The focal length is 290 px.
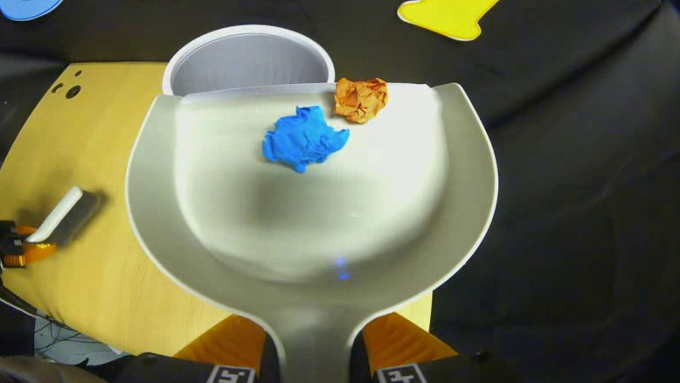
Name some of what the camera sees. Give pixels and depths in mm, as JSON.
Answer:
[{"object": "bin", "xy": [248, 59], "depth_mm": 400}, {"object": "dustpan", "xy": [313, 221], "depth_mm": 165}]

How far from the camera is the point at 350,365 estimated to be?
8.6 centimetres

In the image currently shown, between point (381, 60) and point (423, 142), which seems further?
point (381, 60)

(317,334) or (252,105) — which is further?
(252,105)

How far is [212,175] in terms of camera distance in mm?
166

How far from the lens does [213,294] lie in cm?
11.4

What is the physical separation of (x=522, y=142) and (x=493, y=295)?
1.533 feet

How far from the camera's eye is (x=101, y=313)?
1.087ft

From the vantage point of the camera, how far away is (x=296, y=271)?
153 millimetres

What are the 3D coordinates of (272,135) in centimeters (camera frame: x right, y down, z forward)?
(-4.2, -3.9, 16.6)

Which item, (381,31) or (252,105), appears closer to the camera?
(252,105)

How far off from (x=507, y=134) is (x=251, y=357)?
0.72 meters

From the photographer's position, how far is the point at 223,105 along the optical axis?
6.59 inches

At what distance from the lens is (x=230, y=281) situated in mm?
134

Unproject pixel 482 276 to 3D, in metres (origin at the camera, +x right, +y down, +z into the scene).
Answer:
(0.414, 0.280, 0.698)

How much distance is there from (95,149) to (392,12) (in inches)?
26.67

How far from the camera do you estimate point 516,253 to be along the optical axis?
0.60 metres

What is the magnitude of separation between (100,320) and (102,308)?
33mm
